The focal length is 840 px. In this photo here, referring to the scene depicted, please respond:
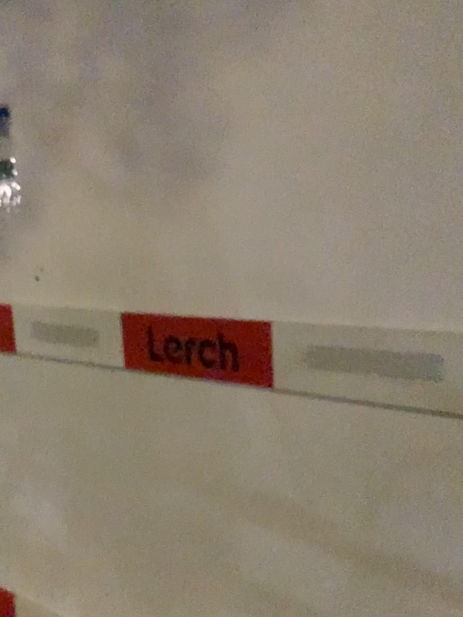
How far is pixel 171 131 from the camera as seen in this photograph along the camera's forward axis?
1.98 m

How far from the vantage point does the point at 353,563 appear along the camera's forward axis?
5.78 feet

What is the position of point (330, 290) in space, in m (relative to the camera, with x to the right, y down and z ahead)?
(0.20, -0.04, 1.72)

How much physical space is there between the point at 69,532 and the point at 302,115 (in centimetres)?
144

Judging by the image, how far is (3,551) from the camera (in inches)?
108

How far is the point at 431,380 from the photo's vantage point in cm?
157

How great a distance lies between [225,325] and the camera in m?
1.91

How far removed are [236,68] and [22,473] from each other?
1465 millimetres

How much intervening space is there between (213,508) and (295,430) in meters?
0.35

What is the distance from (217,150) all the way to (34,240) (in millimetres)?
751

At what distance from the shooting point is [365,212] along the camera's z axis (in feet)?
5.41

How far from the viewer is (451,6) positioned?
1488 mm

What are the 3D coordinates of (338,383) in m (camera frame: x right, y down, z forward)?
(0.22, 0.16, 1.73)

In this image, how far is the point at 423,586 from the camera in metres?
1.65

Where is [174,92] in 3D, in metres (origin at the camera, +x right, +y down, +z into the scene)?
(-0.13, -0.50, 1.95)

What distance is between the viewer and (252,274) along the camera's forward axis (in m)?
1.86

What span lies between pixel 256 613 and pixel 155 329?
73 cm
